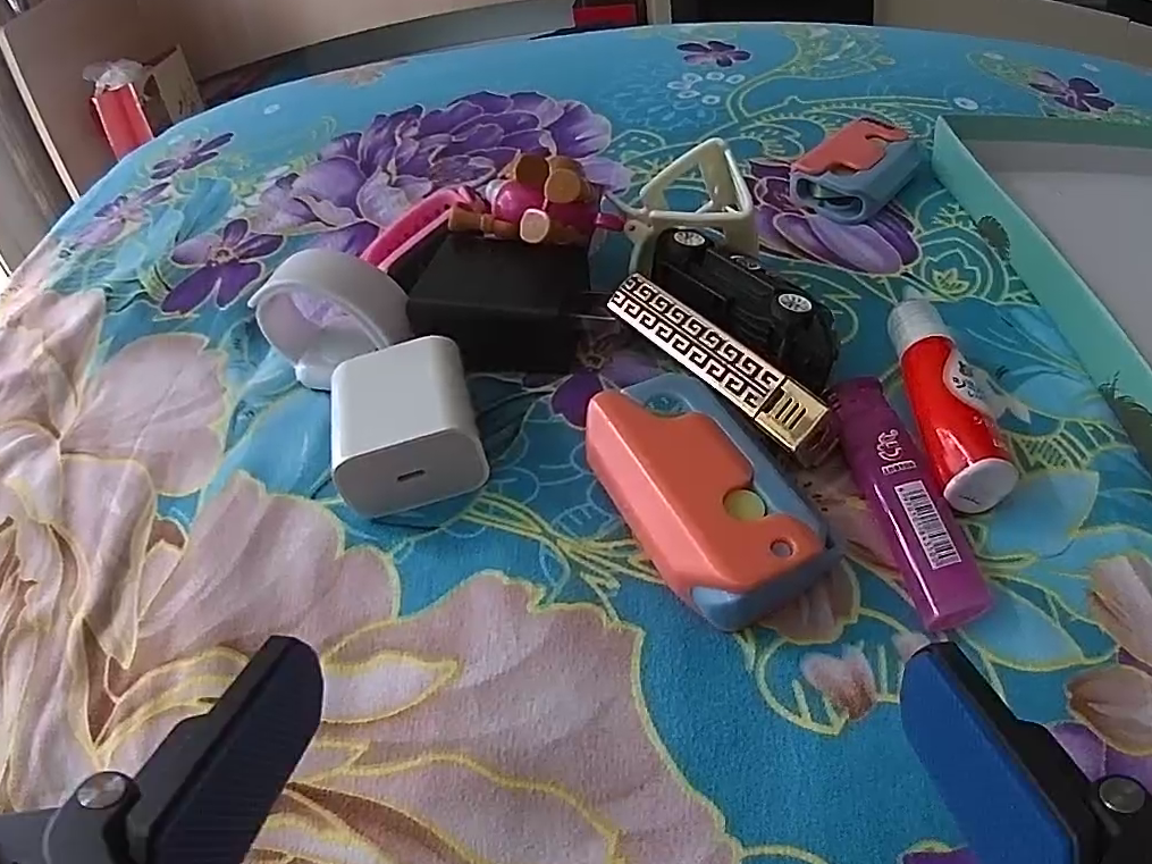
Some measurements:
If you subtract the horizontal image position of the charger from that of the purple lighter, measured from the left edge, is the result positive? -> yes
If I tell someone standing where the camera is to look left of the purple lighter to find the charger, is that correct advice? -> yes
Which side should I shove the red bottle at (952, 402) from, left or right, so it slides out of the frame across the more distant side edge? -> right
